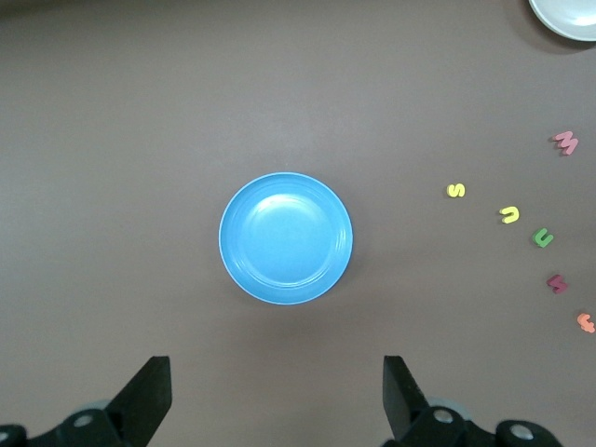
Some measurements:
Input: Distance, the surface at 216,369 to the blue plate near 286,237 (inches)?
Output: 9.5 inches
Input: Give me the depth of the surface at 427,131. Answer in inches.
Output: 21.3 inches
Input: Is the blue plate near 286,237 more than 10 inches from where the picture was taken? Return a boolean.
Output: true
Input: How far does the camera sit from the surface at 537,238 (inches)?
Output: 21.7 inches
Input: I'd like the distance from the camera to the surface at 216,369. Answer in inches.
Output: 22.7 inches
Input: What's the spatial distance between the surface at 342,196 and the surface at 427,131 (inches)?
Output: 6.4 inches
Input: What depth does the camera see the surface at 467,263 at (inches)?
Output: 22.0 inches
